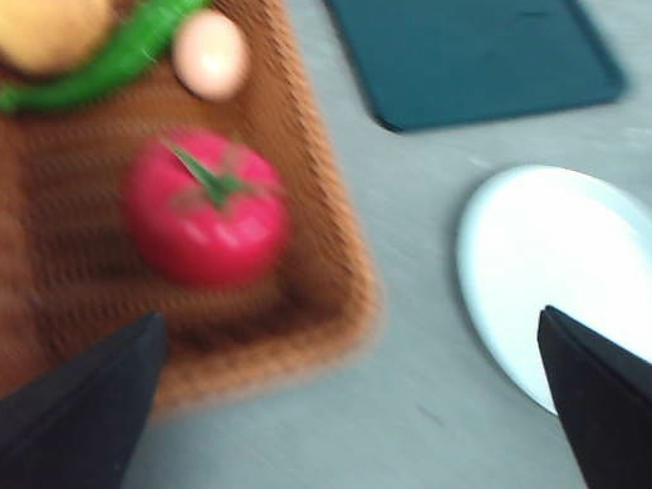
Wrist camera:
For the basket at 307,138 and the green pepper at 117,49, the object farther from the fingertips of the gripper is the green pepper.
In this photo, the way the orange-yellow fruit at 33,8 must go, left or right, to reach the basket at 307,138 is right.
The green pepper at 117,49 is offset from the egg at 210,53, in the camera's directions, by 0.06m to the left, 0.00m up and 0.00m back.
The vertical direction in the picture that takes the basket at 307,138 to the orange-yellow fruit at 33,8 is up.
